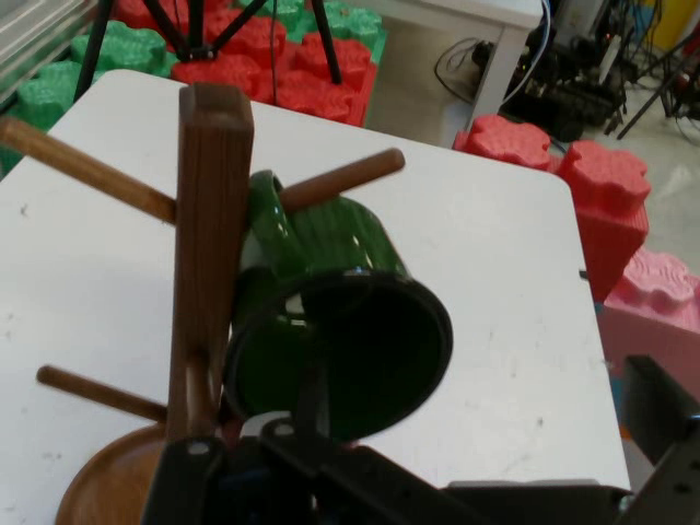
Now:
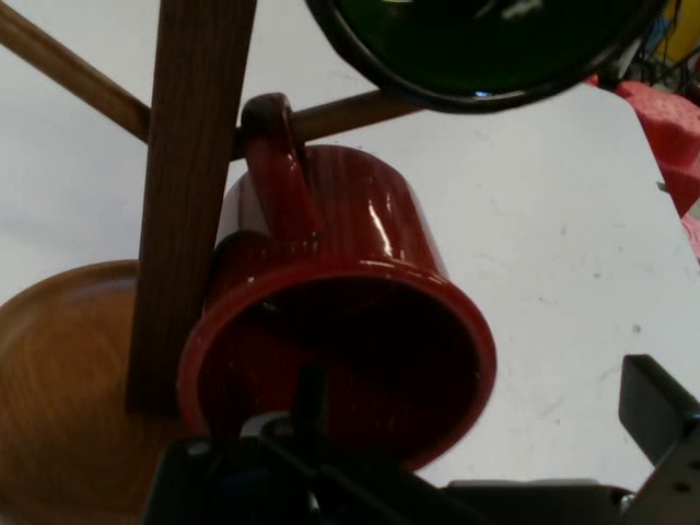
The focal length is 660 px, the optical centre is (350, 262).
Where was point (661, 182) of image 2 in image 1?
[583, 269]
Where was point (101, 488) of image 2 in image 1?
out of view
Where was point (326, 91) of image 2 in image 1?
hidden
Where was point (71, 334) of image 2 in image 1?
[121, 490]
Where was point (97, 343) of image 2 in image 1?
[139, 495]
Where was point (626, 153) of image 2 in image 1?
[556, 241]
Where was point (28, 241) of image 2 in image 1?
[83, 404]
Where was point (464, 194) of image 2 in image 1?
hidden
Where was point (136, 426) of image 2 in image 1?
out of view
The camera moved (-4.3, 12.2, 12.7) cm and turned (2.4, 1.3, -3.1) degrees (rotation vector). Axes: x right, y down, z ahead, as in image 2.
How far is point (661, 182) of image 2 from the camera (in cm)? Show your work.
Same point in image 1: (583, 269)
Lens distortion: small
Corrected for the turn = (583, 269) rotated by (-2.4, -1.3, 3.1) degrees = (565, 309)
Shift in y = 309 - 182 = 127 px
Pixels from centre = 309 - 262 = 47 px
Depth = (focal length · move down - pixels from centre · move ahead) / shift = (660 · 12.2 - 47 · 12.7) / 127 = (8052 - 596.9) / 127 = 7455.1 / 127 = 58.7 cm
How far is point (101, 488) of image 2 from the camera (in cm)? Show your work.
Same point in image 1: out of view, so can't triangulate
Depth ≈ 23.7 cm
